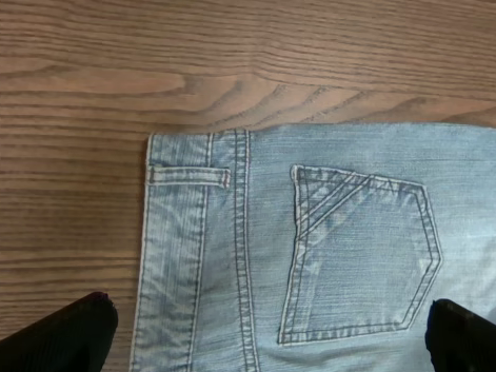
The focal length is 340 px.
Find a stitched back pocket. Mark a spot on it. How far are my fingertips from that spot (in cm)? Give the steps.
Where the fingertips would meet: pixel (268, 311), depth ≈ 9.5 cm
Stitched back pocket: pixel (368, 256), depth ≈ 26.8 cm
Forward = object depth − fingertip depth = 26.8 − 9.5 = 17.3 cm
Right of the fingertips ≈ 7.6 cm
Down from the fingertips ≈ 1.8 cm
Straight-line distance = √(forward² + right² + down²) = √(17.3² + 7.6² + 1.8²) = 19.0 cm
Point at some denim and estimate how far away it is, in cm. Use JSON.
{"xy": [323, 226], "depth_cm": 26.0}
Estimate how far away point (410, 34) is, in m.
0.27
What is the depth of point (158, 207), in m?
0.24
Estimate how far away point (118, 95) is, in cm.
22.9
